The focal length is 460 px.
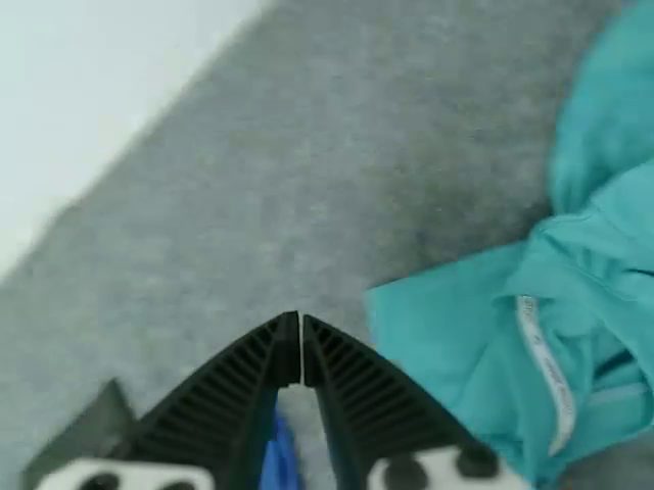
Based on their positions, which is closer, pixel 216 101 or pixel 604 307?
pixel 604 307

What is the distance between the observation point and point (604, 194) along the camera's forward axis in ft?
0.915

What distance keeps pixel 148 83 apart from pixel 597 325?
1.366 ft

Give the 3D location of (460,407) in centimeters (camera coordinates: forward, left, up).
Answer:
(26.8, -7.8, -9.4)

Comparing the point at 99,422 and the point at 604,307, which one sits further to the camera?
the point at 99,422

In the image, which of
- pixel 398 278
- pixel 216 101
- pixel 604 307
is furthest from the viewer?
pixel 216 101

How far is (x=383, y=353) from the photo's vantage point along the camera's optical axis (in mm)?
293

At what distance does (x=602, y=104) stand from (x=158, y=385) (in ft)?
1.202

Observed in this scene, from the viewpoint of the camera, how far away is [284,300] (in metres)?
0.336

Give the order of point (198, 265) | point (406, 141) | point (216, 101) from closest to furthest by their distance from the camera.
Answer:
point (406, 141) → point (198, 265) → point (216, 101)

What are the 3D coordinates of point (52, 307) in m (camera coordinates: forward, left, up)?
(0.422, 0.249, -0.056)

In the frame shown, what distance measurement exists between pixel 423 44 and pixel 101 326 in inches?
13.87

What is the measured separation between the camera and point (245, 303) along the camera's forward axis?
13.68 inches

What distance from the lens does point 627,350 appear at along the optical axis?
250mm

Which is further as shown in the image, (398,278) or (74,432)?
(74,432)

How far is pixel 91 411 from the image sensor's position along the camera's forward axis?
0.361m

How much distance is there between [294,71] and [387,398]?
1.208 ft

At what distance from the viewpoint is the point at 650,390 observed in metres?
0.239

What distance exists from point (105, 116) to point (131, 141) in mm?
34

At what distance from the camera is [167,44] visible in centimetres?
42.7

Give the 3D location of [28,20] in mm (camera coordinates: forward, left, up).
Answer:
(351, 227, 172)

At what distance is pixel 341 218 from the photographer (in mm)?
341

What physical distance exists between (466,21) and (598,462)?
1.025 feet
